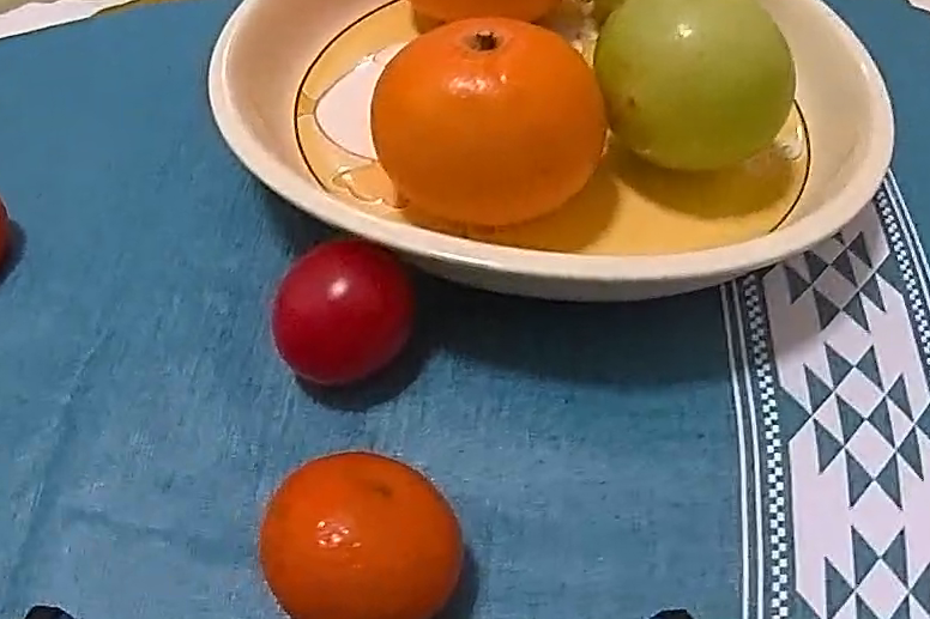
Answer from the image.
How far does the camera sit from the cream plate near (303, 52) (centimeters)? 22.5 centimeters
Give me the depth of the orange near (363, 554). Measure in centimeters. 12.2 centimeters
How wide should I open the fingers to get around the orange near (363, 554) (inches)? 1.4 inches
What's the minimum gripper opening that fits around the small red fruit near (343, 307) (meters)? 0.031 meters
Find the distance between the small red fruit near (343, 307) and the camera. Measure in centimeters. 15.5 centimeters
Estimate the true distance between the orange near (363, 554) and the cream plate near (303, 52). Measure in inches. 7.1 inches
